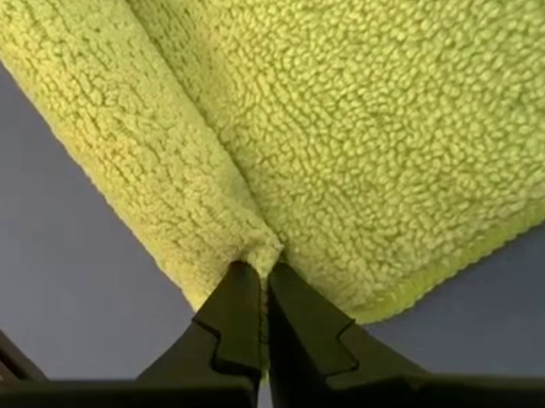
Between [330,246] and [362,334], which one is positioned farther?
[330,246]

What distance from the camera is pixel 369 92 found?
101mm

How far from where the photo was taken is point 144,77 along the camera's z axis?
105 mm

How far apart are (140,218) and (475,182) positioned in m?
0.07

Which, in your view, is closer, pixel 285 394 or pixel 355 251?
pixel 285 394

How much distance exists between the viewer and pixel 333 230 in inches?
4.33

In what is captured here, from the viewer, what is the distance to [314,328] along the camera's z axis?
0.239 ft

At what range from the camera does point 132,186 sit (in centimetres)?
10.5

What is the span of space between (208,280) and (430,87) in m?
0.06

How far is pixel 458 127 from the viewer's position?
96 millimetres

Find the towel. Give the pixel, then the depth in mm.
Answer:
(397, 100), 100 mm

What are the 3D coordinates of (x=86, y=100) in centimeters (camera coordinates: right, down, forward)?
(-4.2, -2.3, 10.1)

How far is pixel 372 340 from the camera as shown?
0.07 m

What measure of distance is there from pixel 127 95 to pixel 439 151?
67 mm

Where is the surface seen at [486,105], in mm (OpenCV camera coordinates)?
(40, -19, 95)

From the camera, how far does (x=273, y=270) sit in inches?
3.85

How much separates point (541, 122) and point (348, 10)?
42 millimetres
